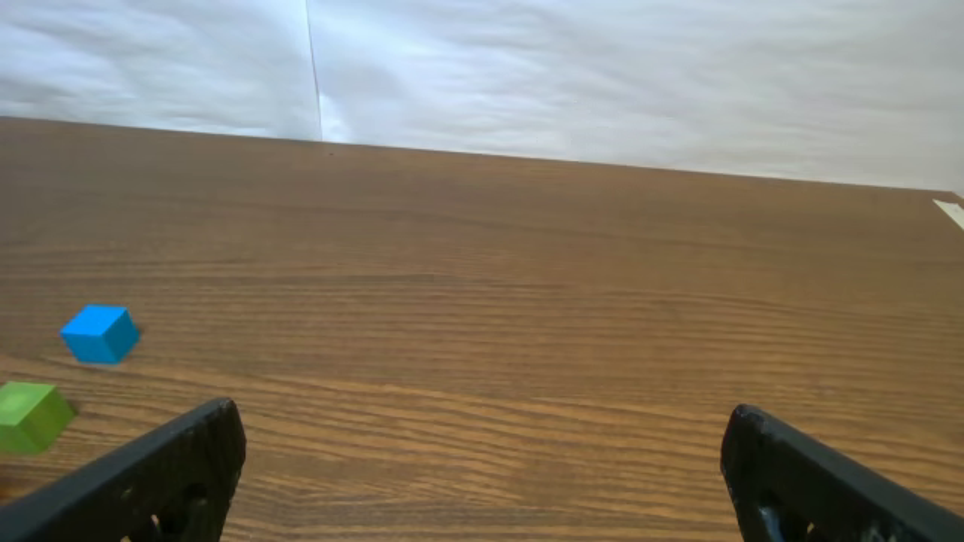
What's the left-right separation from the fingertips to the blue cube located at (98,333)? 9.5 inches left
How far is the small green cube located at (35,408) from the end of the gripper fingers? 11.4 inches
What distance along the pointing axis separates the jaws from the blue cube located at (98,333)? 6.9 inches
